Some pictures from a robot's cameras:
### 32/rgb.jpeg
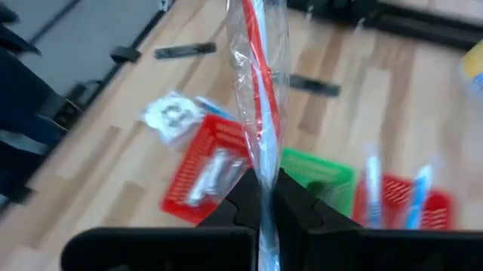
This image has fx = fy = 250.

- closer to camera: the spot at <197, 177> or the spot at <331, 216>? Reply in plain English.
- That's the spot at <331, 216>.
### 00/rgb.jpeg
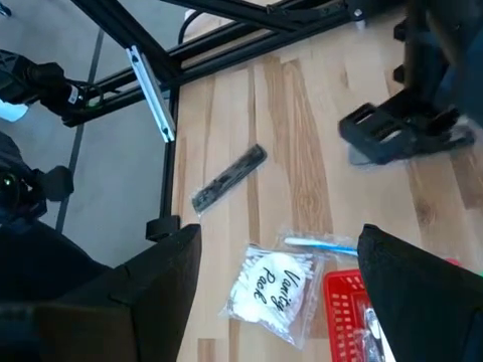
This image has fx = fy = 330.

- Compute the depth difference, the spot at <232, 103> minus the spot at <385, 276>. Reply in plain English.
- Around 41.8 cm deeper.
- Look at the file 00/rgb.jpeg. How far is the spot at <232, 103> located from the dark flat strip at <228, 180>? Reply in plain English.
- Around 12.8 cm.
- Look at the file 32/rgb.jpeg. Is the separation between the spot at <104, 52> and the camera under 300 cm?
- Yes.
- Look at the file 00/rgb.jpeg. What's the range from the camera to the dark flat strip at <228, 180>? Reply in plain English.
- I'd estimate 45.5 cm.
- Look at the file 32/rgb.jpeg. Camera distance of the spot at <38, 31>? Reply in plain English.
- Its depth is about 170.3 cm.
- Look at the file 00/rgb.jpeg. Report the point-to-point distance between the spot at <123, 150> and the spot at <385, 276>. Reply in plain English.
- Around 194.8 cm.
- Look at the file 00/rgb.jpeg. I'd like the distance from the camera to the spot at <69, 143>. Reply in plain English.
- Estimated at 217.4 cm.
